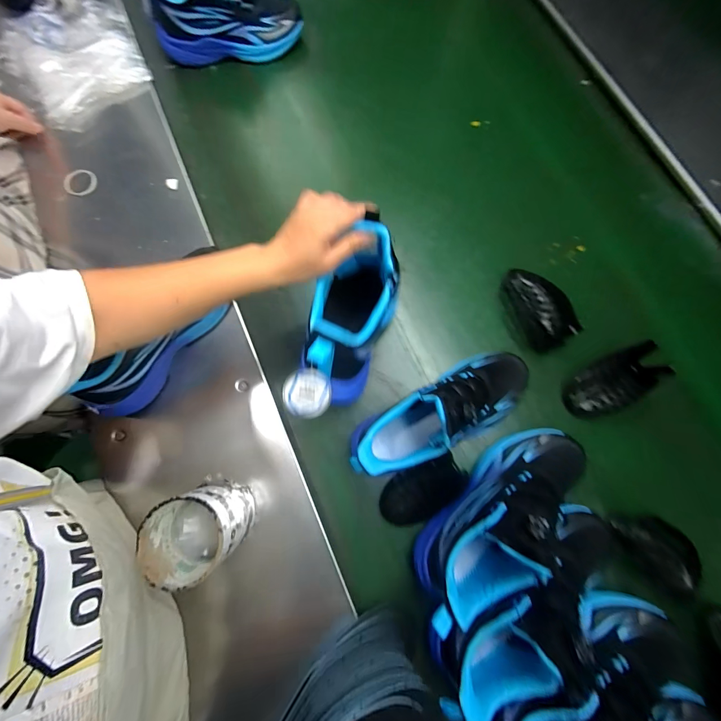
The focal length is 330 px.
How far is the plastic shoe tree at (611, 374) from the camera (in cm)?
48.5
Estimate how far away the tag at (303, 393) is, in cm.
34.7
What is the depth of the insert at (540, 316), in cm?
51.3
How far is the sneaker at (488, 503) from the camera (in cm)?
39.3
